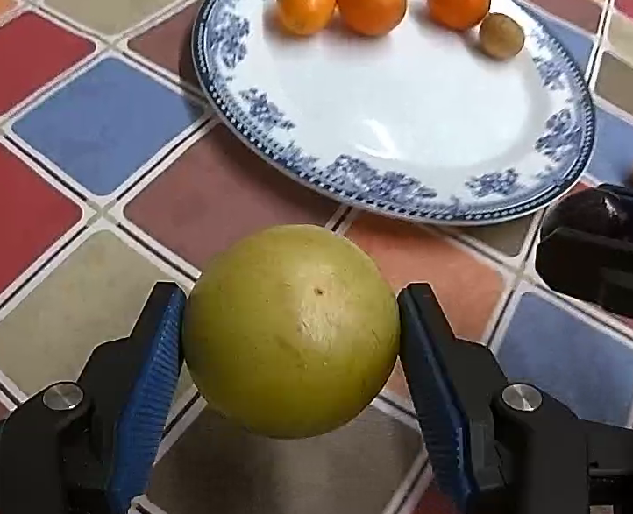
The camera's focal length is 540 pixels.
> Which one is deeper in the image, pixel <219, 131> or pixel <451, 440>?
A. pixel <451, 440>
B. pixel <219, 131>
B
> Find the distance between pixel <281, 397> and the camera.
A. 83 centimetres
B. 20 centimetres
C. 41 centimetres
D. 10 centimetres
D
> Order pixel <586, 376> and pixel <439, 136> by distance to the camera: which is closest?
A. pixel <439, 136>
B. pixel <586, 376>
B
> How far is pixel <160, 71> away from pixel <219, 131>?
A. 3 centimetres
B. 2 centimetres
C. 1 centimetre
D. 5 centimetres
D
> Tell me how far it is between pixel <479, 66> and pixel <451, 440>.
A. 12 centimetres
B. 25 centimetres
B
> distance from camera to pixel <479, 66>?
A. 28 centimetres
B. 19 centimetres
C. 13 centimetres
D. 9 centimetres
A
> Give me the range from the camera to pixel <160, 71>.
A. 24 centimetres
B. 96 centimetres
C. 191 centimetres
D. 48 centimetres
A
